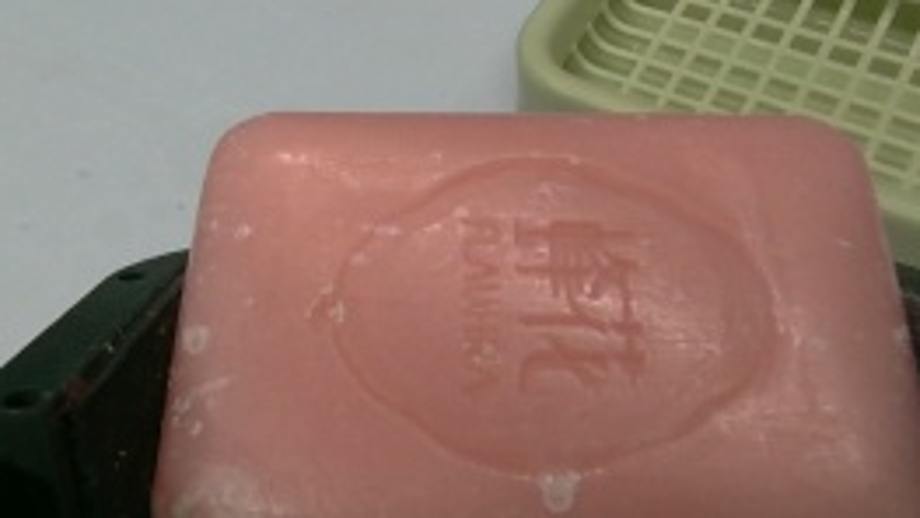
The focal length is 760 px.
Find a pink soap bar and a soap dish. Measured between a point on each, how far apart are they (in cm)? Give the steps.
Pink soap bar: at (543, 379), depth ≈ 7.0 cm
Soap dish: at (732, 5), depth ≈ 20.7 cm
Offset in the image plane ≈ 10.6 cm
Depth offset = 20.7 - 7.0 = 13.7 cm
Straight-line distance = √(offset in the image plane² + depth offset²) = √(10.6² + 13.7²) = 17.3 cm
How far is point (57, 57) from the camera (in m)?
0.257
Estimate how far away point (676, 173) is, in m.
0.079
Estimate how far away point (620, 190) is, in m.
0.078
